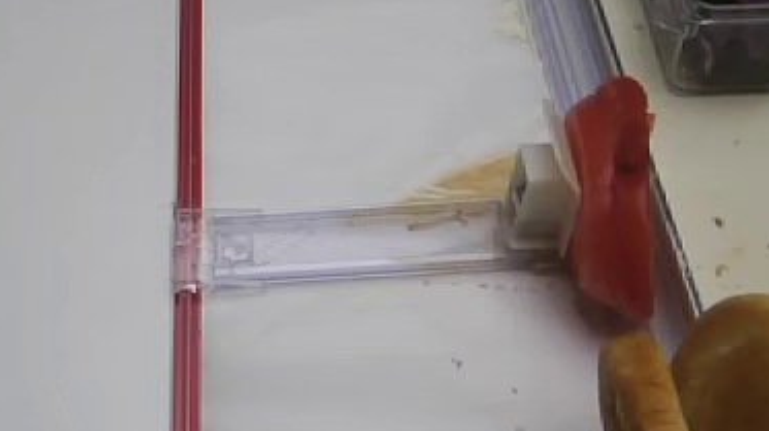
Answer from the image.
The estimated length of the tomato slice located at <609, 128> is eight centimetres.
